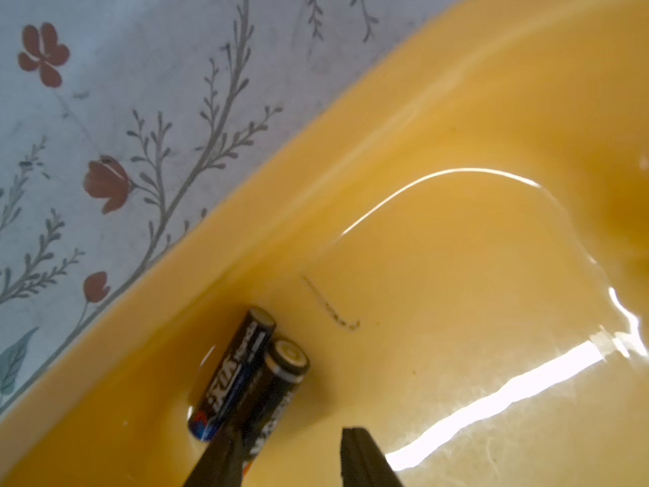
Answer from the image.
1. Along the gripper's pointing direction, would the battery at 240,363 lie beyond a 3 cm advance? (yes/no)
no
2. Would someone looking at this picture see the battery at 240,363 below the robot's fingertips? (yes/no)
No.
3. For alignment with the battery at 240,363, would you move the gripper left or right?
Horizontally, the battery at 240,363 is offset from the gripper to the left.
